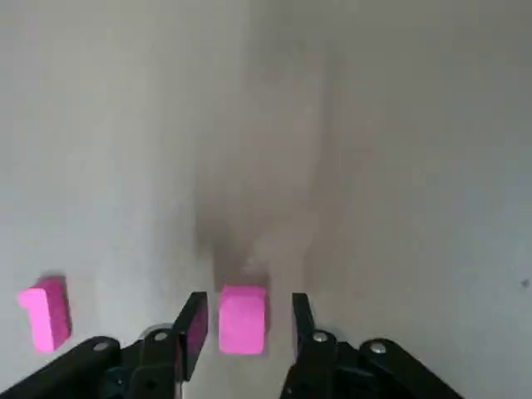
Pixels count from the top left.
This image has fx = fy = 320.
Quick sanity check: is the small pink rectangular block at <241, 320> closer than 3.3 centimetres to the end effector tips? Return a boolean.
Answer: True
